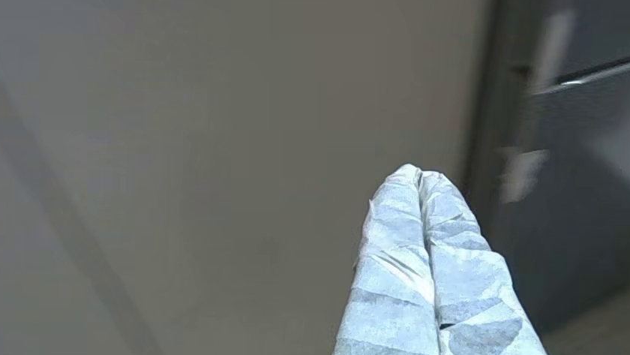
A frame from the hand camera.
viewer distance to the spot at pixel (190, 22) (mm) = 430
depth reading for the spot at pixel (582, 82) (mm) = 547
the spot at pixel (185, 21) or the spot at pixel (559, 35) farther away = spot at pixel (559, 35)
real distance the spot at pixel (291, 291) to the spot at pixel (246, 348) (mm) = 133
nearest pick (the spot at pixel (97, 50), the spot at pixel (291, 291)) = spot at pixel (97, 50)
the spot at pixel (246, 348) depth estimate (mm) = 756
